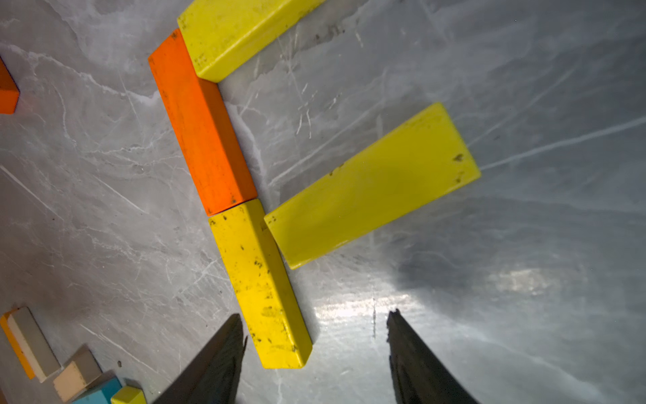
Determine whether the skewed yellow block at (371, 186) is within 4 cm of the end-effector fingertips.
No.

